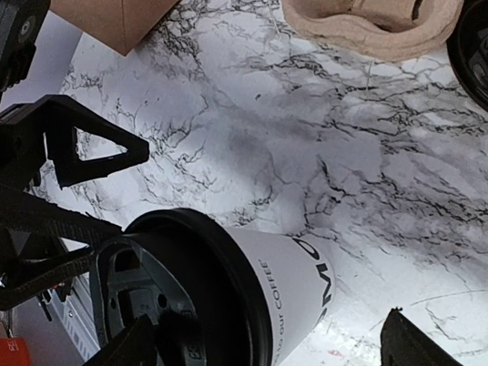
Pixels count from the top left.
How should the gripper move laterally to line up with the brown paper bag near (116, 0): to the right or to the left? Answer: Left.
In which vertical direction, as seen in the image, should the gripper move to get farther from the brown paper bag near (116, 0)? Answer: Down.
